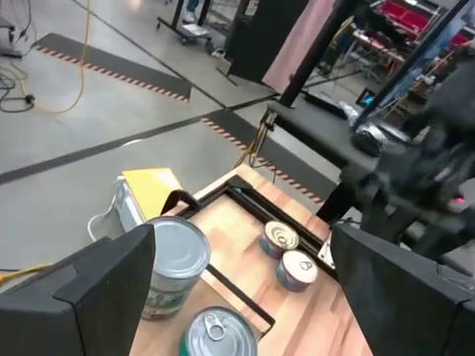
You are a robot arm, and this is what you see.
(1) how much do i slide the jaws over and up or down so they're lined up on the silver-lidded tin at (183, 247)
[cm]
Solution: 4.7 left, 13.7 down
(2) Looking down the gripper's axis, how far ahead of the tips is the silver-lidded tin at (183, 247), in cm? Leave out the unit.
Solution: 21.5
